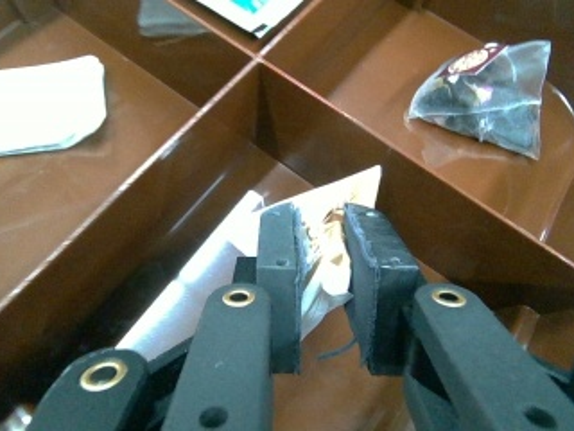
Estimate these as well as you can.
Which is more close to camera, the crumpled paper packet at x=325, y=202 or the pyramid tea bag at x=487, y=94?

the crumpled paper packet

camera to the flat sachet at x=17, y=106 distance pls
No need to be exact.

152mm

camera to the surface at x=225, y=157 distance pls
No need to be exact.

146mm

